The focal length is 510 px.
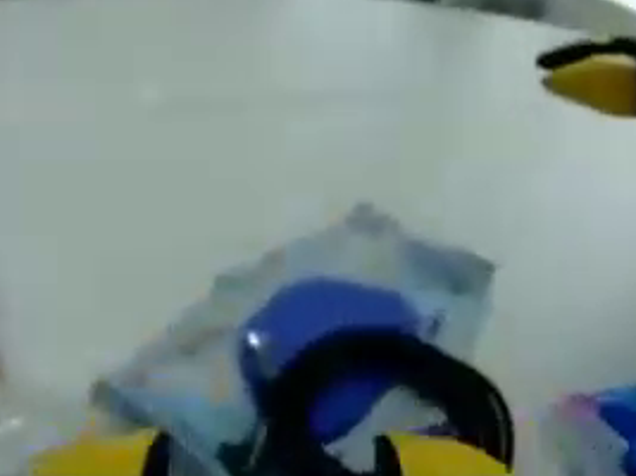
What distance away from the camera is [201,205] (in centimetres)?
33.1

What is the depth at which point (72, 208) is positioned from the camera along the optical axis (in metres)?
0.30

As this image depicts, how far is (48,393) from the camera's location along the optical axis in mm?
194

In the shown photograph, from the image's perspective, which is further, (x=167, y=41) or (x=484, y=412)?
(x=167, y=41)

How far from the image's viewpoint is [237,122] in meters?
0.44

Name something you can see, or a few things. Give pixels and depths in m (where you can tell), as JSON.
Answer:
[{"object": "black cable coil", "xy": [387, 408]}, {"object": "white table", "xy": [201, 117], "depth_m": 0.438}]

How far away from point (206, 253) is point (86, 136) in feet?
0.58

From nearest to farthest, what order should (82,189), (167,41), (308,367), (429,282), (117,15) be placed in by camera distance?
(308,367) → (429,282) → (82,189) → (167,41) → (117,15)

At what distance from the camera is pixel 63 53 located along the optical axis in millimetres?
532

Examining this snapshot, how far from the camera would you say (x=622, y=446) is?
182 millimetres

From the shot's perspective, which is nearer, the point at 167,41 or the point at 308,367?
the point at 308,367

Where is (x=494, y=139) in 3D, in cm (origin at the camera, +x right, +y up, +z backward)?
(19.9, 10.9, -53.6)

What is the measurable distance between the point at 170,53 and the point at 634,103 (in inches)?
20.61

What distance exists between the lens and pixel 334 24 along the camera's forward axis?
0.83m

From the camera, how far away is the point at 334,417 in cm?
21.0

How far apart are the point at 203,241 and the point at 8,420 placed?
0.16 metres

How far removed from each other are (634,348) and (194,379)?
288mm

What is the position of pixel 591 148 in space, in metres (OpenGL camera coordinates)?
(0.367, 0.114, -0.594)
